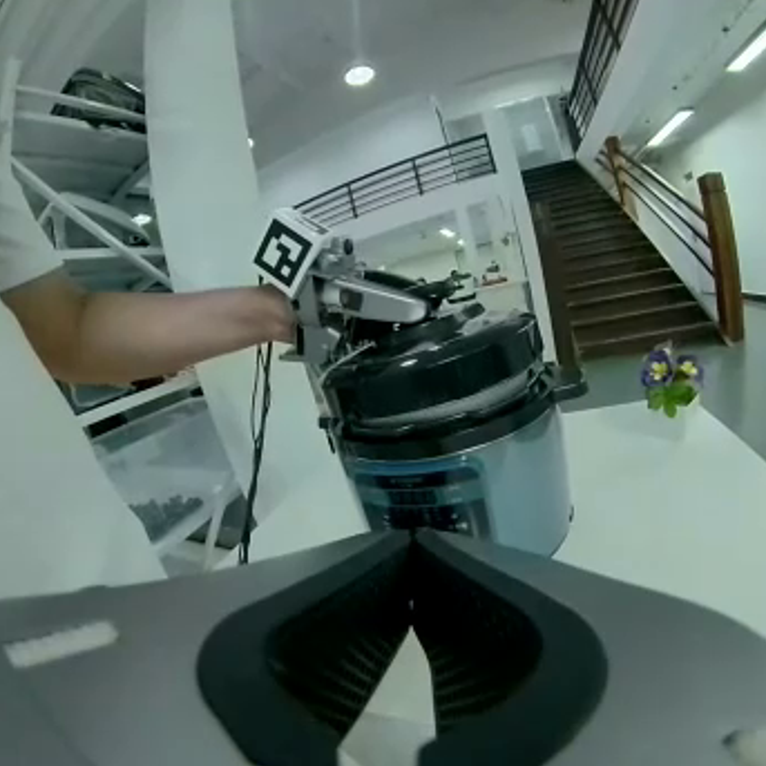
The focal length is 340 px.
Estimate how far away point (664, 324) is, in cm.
242.7
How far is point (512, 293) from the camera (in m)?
2.678
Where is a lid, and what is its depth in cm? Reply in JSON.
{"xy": [454, 365], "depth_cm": 25.5}
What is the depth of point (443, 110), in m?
5.791
